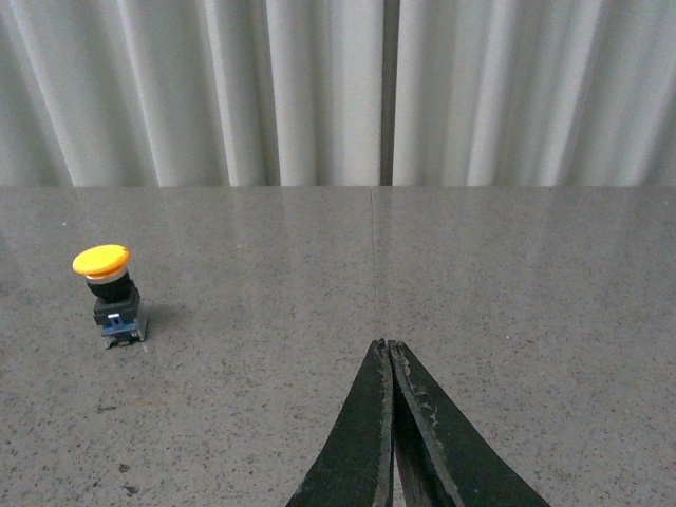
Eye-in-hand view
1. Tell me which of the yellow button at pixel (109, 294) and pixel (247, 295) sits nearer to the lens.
The yellow button at pixel (109, 294).
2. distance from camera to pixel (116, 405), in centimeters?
About 29.1cm.
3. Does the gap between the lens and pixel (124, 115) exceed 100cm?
No.
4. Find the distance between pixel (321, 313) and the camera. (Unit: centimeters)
About 37.9cm.
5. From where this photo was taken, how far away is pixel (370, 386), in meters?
About 0.080m.
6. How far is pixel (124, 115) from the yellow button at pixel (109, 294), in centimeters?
About 43.4cm.
